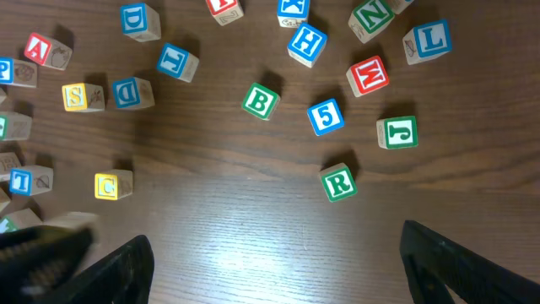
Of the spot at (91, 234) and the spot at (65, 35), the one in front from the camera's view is the spot at (91, 234).
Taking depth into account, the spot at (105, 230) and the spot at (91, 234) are 155 mm apart.
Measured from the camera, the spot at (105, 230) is 360 mm away.
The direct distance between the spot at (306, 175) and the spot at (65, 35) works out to 349 mm.
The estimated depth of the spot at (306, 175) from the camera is 316 mm.
